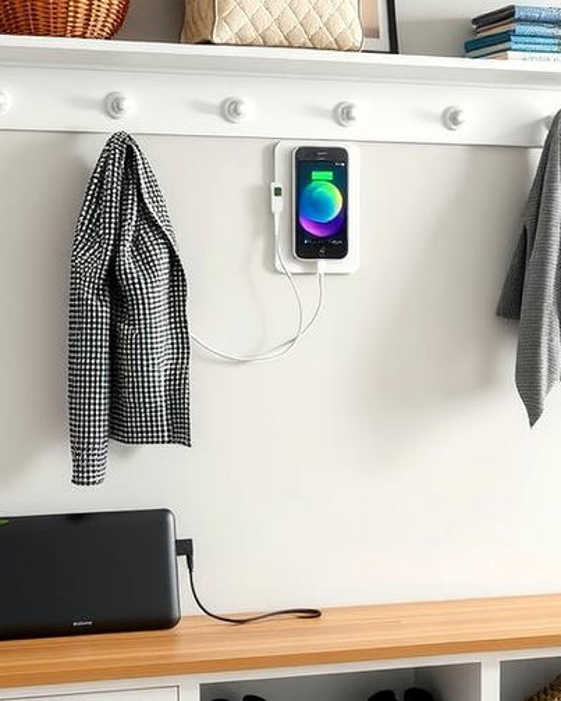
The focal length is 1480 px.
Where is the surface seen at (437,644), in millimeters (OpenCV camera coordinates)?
(301, 562, 2800)

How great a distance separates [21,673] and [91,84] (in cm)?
117

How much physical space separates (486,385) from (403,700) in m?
0.71

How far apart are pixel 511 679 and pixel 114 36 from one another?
163 cm

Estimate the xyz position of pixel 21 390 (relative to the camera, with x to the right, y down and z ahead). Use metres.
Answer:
(-0.52, 0.08, 2.98)

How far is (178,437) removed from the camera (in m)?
2.92

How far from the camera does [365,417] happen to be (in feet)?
10.5

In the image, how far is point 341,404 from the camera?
125 inches

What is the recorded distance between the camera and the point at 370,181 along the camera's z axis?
319cm

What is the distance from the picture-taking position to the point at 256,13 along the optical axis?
2899 millimetres

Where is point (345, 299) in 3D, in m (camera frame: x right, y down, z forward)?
(0.14, -0.11, 3.18)

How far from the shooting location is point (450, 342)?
325 cm

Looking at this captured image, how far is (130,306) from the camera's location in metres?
2.86

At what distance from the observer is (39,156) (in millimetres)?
2982

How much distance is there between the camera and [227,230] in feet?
10.2

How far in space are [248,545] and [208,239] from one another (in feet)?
2.12

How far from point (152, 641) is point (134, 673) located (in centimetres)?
18

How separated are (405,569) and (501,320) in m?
0.59
